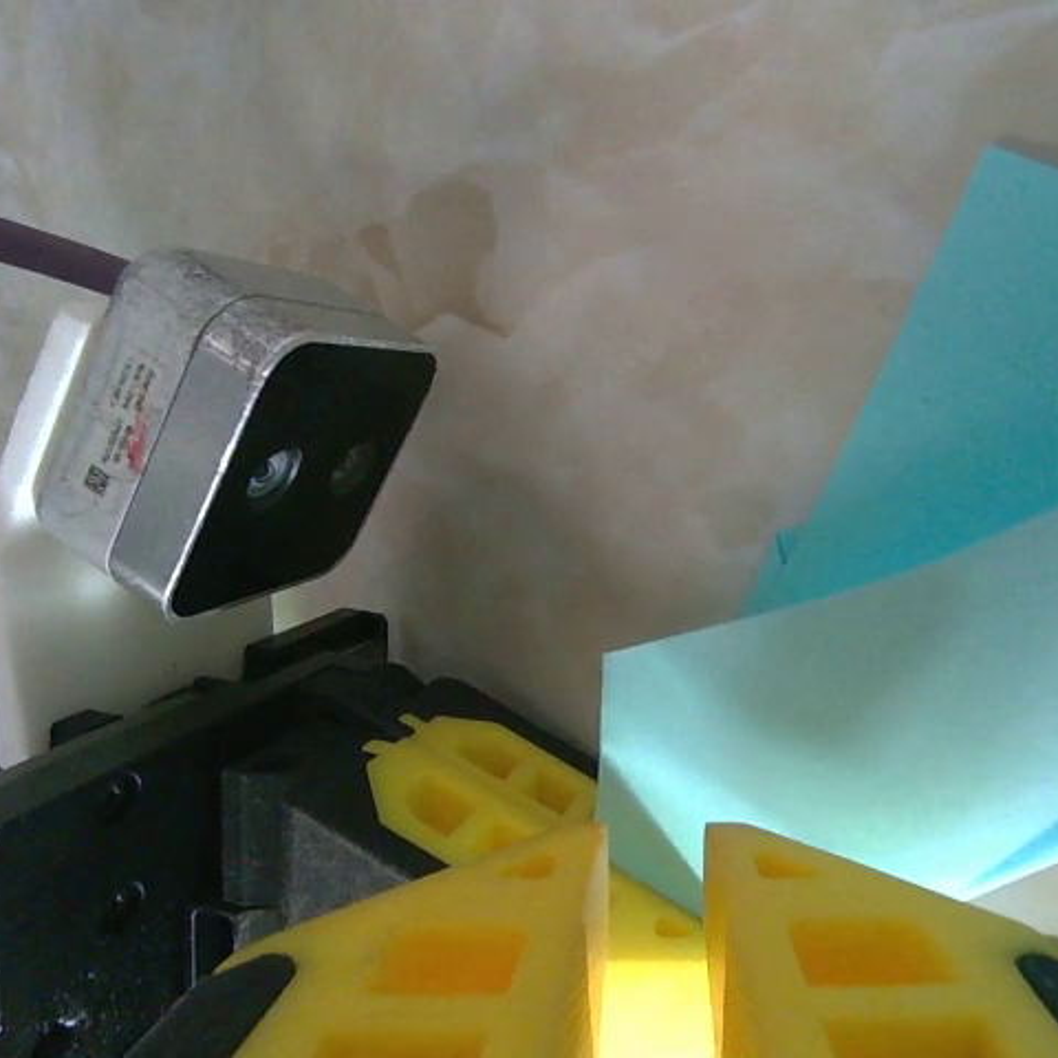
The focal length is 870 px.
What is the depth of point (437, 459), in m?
0.171
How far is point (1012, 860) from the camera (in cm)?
10.8
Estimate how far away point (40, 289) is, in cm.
28.8
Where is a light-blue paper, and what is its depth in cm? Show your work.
Location: (1056, 616)
Edge pixels: (978, 166), (978, 891)
Apparent size = 891 - 166 = 725 px
Real size ~ 8.9 cm
Distance = focal length * real size / apparent size = 870 * 8.9 / 725 = 10.7 cm
